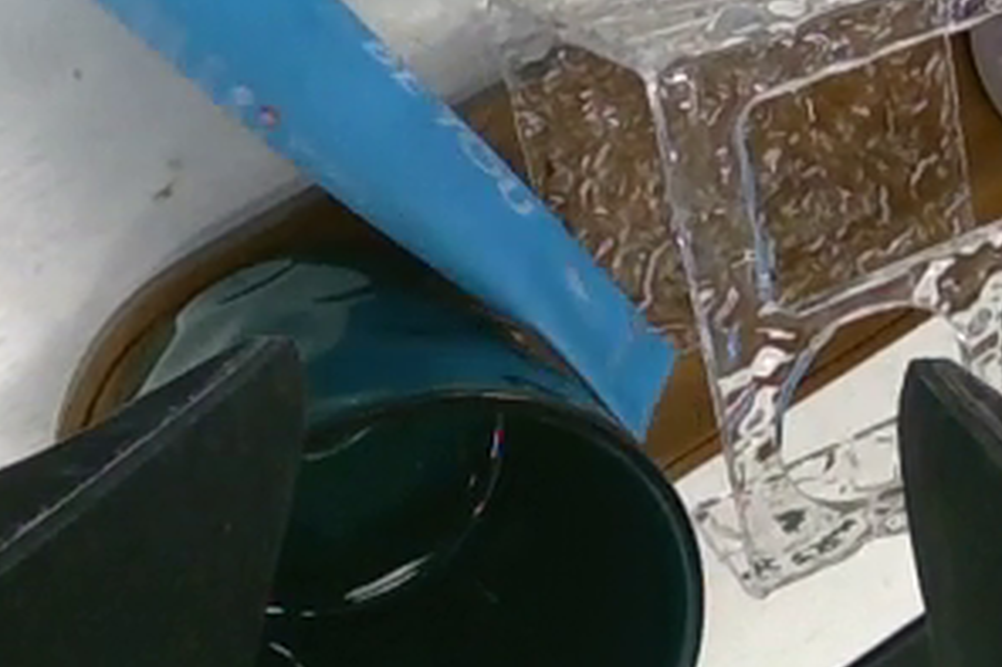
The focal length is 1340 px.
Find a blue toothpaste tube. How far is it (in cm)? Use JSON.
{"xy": [292, 62], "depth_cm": 21.8}
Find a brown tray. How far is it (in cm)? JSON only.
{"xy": [126, 343], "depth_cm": 24.7}
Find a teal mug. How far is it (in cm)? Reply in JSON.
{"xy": [451, 655], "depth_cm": 25.5}
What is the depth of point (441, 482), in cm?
27.8
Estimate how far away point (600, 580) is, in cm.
23.0
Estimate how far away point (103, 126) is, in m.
0.261
